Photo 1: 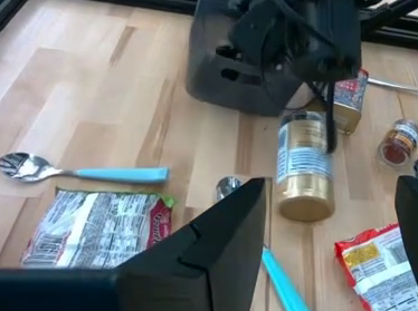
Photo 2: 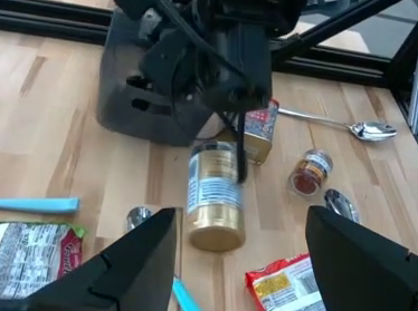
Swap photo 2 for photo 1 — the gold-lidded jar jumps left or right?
right
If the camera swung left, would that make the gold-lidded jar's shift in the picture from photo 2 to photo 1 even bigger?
yes
